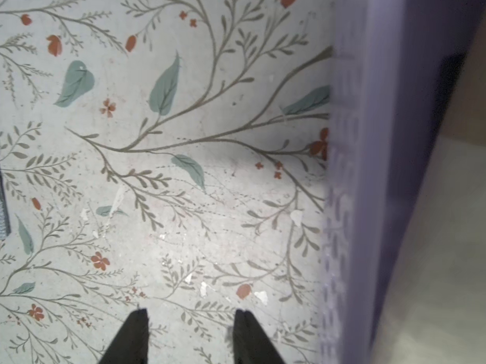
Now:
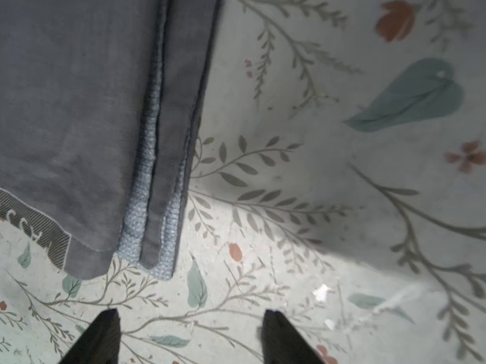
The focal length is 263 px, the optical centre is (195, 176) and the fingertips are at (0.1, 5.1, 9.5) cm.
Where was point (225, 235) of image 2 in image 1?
[28, 193]
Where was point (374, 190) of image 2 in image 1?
[81, 139]
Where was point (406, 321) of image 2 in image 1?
[125, 216]
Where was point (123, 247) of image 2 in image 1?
out of view
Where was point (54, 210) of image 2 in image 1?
out of view
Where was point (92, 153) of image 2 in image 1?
out of view
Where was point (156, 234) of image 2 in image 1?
out of view
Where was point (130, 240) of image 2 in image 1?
out of view
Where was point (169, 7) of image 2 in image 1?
out of view
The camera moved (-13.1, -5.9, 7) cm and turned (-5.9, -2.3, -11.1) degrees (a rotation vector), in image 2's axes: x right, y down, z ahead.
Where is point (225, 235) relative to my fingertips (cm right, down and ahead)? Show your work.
In image 1: (28, 193)
Lens distortion: small
Corrected for the turn = (28, 193) rotated by (5.9, 2.3, 11.1) degrees = (44, 135)
Disparity in x = 44 - 225 = -181 px
Pixels from centre = 44 - 195 = -151 px
Depth = (focal length * move right - pixels from centre * move ahead) / disparity = (263 * (-13.1) - (-151) * 7) / (-181) = (-3445.3 - (-1057)) / (-181) = -2388.3 / (-181) = 13.2 cm
Right of the camera ≈ 1.5 cm
Down from the camera ≈ 2.8 cm
From the fingertips = (right, down, depth) - fingertips = (1.5, 2.8, 13.2) - (0.1, 5.1, 9.5) = (1.4, -2.3, 3.7) cm
If I closed now, would that point be between the fingertips? no
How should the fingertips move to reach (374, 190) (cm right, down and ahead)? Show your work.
In image 1: (81, 139)
Lens distortion: small
Corrected for the turn = (81, 139) rotated by (5.9, 2.3, 11.1) degrees = (103, 91)
Disparity in x = 103 - 374 = -271 px
Pixels from centre = 103 - 195 = -92 px
Depth = (focal length * move right - pixels from centre * move ahead) / disparity = (263 * (-13.1) - (-92) * 7) / (-271) = (-3445.3 - (-644)) / (-271) = -2801.3 / (-271) = 10.3 cm
Right of the camera = (x - centre x) * depth / focal length = (374 - 195) * 10.3 / 263 = 7.0 cm
Down from the camera = (y - centre y) * depth / focal length = (190 - 176) * 10.3 / 263 = 0.5 cm
From the fingertips = (right, down, depth) - fingertips = (7.0, 0.5, 10.3) - (0.1, 5.1, 9.5) = (6.9, -4.6, 0.8) cm
If I closed now, would that point be between the fingertips? no
